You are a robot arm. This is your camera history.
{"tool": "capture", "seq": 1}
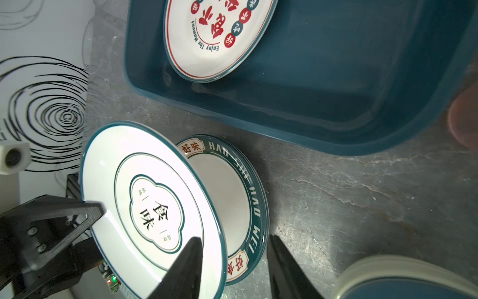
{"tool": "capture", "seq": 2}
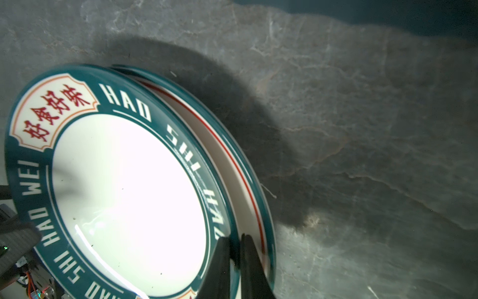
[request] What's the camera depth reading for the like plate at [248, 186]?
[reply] 8.0 cm.
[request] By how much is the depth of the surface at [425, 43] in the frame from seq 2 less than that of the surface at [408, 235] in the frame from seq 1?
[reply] 8.9 cm.
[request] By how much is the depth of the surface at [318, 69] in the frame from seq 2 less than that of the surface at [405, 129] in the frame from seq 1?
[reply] 2.1 cm.
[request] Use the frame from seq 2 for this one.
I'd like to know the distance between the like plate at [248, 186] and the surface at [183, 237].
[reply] 7.0 cm.
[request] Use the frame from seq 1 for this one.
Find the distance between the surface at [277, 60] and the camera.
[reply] 20.5 cm.
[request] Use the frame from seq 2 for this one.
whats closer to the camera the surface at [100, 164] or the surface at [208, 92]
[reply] The surface at [208, 92].
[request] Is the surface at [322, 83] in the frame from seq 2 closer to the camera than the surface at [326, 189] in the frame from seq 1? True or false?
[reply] True.
